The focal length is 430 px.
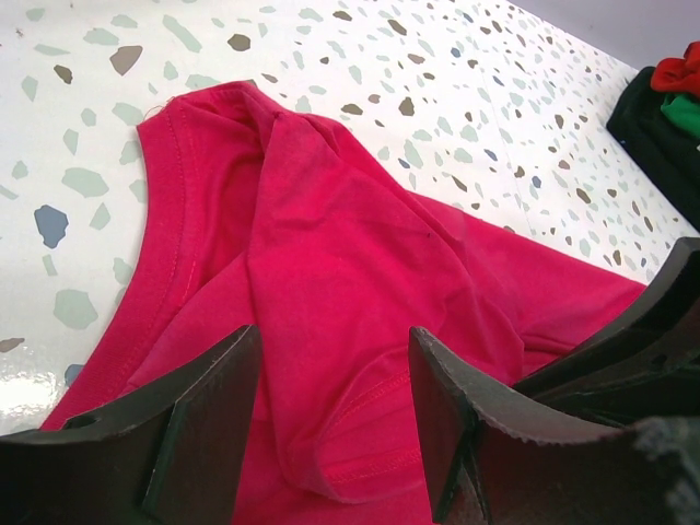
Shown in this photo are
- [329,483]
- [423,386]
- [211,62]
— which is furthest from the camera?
[211,62]

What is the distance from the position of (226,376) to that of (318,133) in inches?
6.56

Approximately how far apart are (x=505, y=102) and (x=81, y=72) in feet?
1.234

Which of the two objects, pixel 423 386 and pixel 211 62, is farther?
pixel 211 62

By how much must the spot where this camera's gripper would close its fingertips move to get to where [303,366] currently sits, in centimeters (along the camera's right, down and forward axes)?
(-1.8, 2.4, 5.8)

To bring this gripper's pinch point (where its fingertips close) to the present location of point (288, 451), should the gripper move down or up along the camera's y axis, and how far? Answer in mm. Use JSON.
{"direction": "down", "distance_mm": 57}

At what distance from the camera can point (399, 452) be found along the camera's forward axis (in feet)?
0.708

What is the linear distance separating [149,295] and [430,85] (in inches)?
12.14

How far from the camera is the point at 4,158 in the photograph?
0.196 metres

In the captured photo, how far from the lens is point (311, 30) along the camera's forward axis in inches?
13.33

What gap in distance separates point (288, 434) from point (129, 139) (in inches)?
6.89

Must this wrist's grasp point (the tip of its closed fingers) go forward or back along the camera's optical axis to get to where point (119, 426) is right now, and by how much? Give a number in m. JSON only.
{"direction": "back", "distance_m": 0.081}

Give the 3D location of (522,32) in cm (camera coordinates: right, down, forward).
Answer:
(20.9, -29.6, 53.4)

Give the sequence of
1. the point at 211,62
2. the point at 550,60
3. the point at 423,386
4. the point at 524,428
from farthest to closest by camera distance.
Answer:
the point at 550,60
the point at 211,62
the point at 423,386
the point at 524,428

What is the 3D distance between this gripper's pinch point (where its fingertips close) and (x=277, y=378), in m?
0.064

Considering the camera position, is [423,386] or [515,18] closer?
[423,386]

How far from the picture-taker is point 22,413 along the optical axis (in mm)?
162

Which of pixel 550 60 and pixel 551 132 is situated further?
pixel 550 60

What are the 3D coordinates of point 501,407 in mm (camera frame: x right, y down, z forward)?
(27, 27, 80)

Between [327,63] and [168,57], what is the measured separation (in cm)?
11.9

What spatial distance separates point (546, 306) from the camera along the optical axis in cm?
32.4

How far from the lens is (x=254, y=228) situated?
216 mm

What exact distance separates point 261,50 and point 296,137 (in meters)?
0.119

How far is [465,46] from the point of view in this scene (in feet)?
1.467

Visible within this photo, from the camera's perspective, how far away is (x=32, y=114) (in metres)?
0.210

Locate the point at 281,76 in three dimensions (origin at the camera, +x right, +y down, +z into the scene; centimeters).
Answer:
(-5.4, -13.5, 30.2)

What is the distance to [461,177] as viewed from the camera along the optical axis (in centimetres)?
35.2
